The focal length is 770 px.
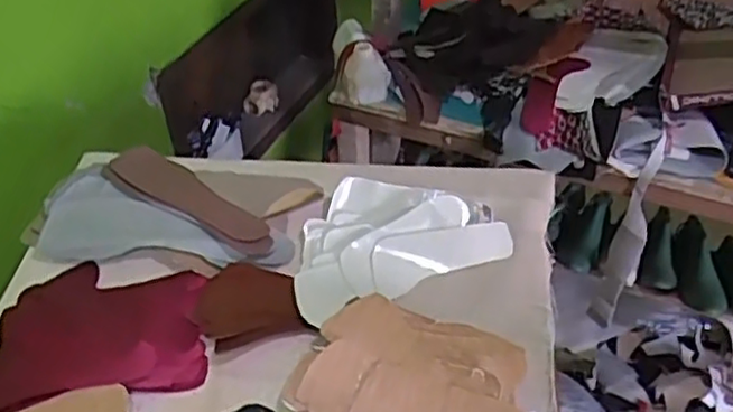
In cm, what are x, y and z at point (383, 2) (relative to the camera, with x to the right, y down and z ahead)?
(3.0, -35.6, 134.2)

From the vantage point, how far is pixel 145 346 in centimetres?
76.9

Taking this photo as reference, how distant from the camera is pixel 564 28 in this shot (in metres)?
1.28

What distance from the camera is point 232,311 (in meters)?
0.81

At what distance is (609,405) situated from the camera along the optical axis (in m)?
1.56

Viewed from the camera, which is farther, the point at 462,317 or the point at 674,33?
the point at 674,33

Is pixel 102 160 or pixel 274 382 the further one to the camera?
pixel 102 160

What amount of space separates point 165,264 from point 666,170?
743mm

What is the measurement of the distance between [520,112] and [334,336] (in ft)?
1.86

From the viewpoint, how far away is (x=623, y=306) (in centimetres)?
169.0

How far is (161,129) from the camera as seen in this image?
4.533 feet

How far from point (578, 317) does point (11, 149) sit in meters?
1.20

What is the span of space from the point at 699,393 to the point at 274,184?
1.09 m

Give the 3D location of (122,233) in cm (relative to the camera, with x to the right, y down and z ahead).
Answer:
(-27.9, 3.1, 87.9)

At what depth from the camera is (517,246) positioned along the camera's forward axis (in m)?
0.89

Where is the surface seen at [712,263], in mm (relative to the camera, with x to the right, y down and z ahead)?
(667, 111, 1479)

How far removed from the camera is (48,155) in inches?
47.23

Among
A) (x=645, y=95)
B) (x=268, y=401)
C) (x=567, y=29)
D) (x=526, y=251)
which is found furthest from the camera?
(x=567, y=29)

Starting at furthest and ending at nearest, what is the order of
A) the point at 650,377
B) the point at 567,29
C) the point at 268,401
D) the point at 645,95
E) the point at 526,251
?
the point at 650,377
the point at 567,29
the point at 645,95
the point at 526,251
the point at 268,401

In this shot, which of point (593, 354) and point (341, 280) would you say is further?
point (593, 354)

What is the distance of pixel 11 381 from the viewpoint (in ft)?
2.46

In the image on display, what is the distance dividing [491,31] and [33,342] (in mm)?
817

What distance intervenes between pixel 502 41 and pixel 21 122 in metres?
0.75
